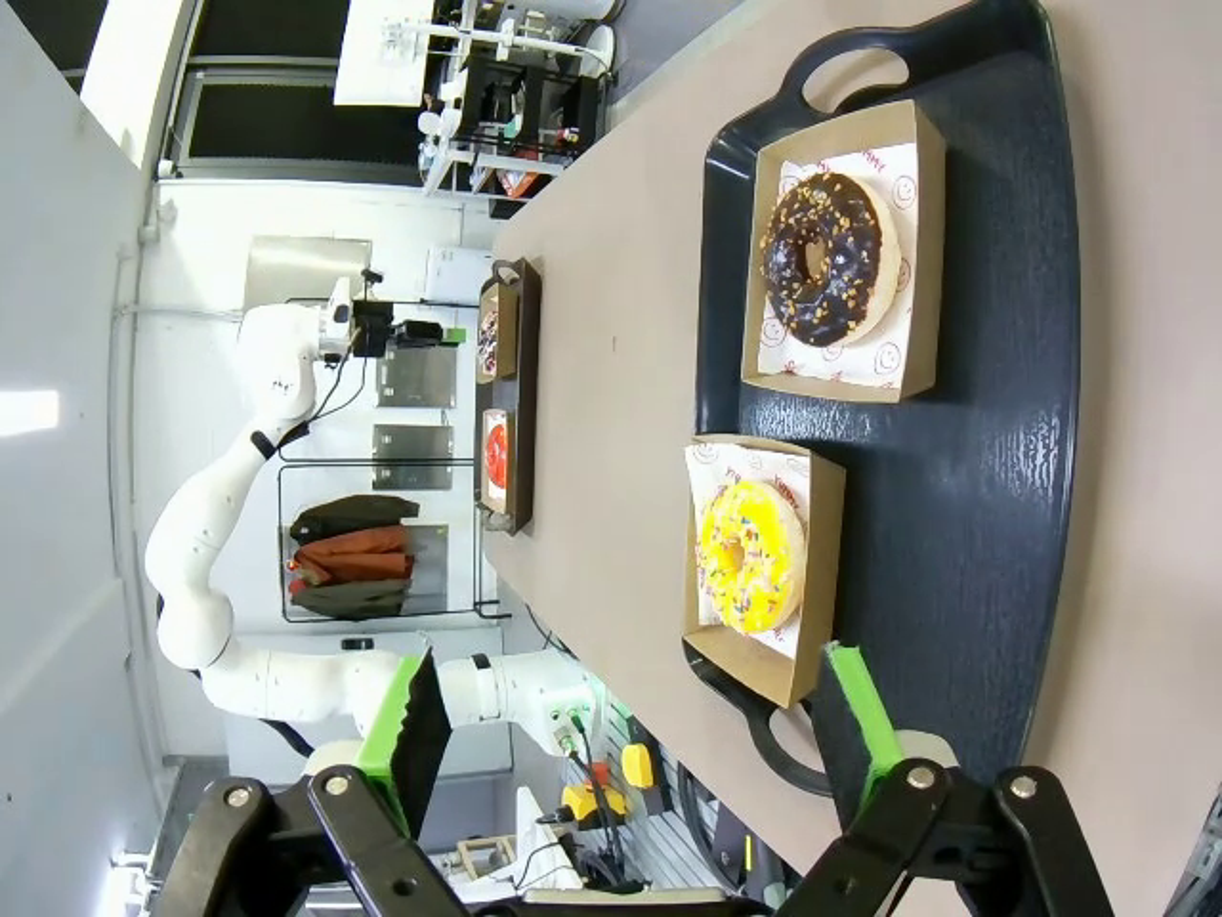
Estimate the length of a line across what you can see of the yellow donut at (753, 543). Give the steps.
Physical size ≈ 9.1 cm
Edges: (751, 482), (751, 633)
Size in pixels = 633 − 482 = 151 px
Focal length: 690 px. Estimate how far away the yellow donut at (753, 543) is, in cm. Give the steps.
Depth = focal length × physical size ÷ size in pixels = 690 × 9.1 ÷ 151 = 41.6 cm
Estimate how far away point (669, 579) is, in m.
0.58
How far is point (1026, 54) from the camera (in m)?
0.23
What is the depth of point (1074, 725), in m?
0.23
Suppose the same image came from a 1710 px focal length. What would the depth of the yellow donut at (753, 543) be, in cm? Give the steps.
Depth = focal length × physical size ÷ size in pixels = 1710 × 9.1 ÷ 151 = 103.1 cm
